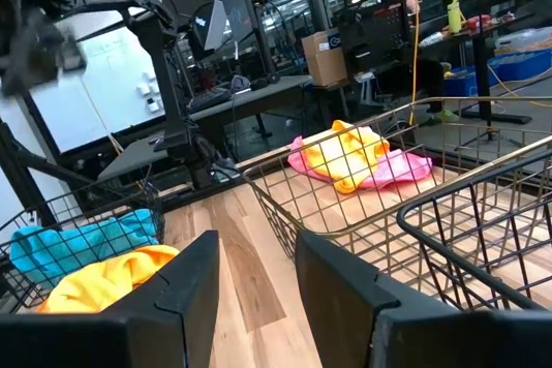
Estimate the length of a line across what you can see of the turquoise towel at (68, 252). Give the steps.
True span ≈ 21.9 cm
Endpoints: (11, 261), (156, 239)
Span in the image = √((156 − 11)² + (261 − 239)²) = 147 px
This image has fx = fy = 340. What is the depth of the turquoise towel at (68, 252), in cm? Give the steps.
Distance = focal length × true span / span in the image = 340 × 21.9 / 147 = 50.7 cm
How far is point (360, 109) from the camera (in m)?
2.587
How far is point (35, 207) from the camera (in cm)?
71.0
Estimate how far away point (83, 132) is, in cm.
352.6
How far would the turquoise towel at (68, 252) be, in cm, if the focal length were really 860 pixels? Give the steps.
Distance = focal length × true span / span in the image = 860 × 21.9 / 147 = 128.1 cm
